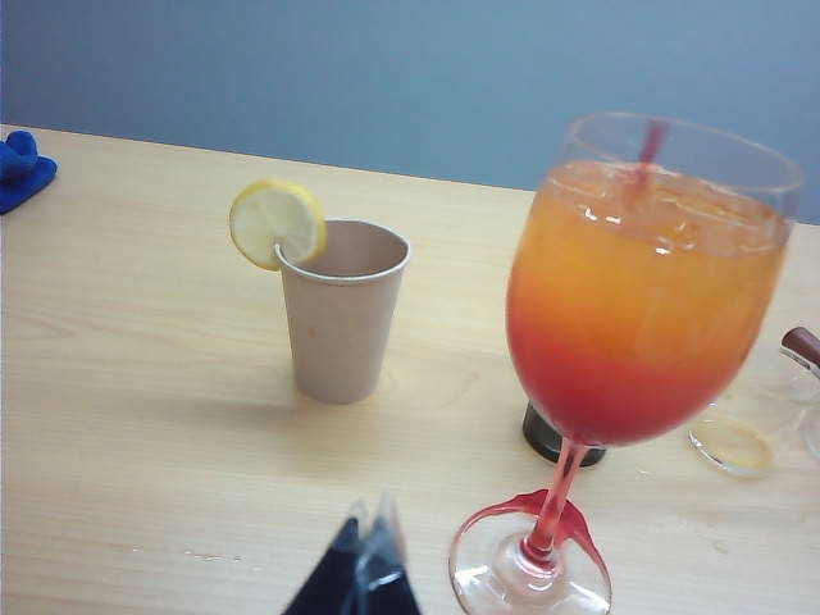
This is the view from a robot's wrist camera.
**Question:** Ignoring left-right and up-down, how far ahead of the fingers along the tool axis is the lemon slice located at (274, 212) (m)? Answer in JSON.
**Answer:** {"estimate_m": 0.239}

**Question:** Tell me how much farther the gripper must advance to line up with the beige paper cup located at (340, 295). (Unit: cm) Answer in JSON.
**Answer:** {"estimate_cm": 20.2}

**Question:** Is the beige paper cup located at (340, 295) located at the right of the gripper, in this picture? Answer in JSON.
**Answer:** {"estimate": false}

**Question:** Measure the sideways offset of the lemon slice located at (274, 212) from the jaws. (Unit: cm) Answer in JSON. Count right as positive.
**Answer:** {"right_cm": -7.3}

